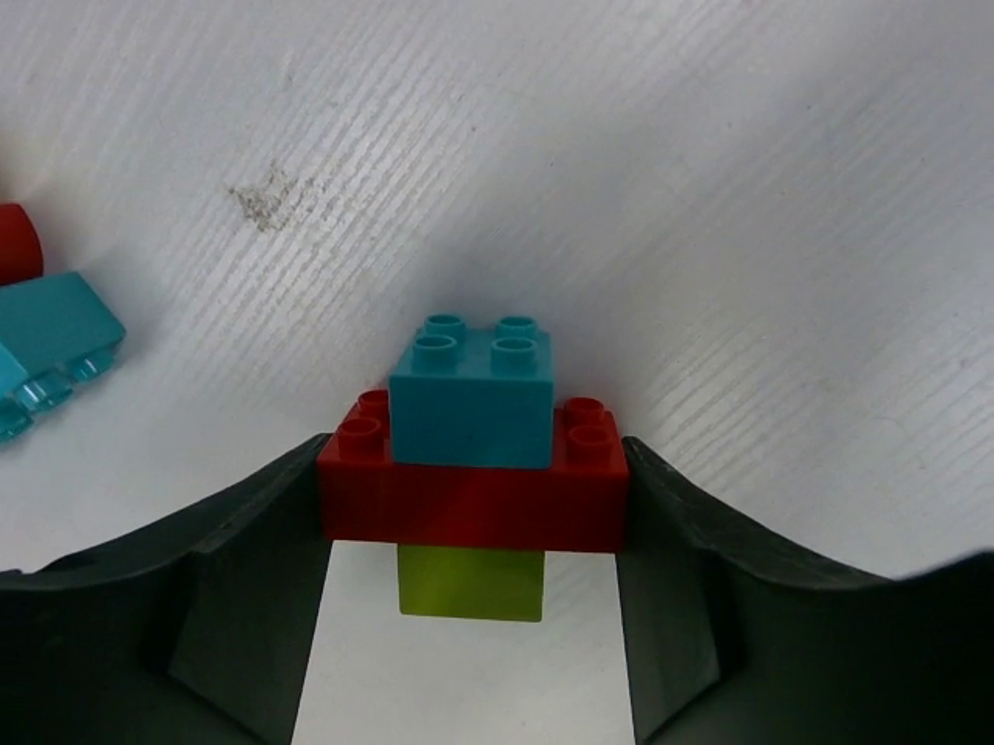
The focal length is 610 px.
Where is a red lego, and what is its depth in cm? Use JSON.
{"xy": [564, 508], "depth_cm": 12.0}
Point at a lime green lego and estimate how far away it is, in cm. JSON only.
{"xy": [454, 582], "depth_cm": 13.3}
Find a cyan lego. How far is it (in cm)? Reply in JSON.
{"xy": [471, 388], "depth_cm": 11.4}
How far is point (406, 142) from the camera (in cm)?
12.9
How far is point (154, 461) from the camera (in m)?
0.162
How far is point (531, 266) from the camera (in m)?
0.136
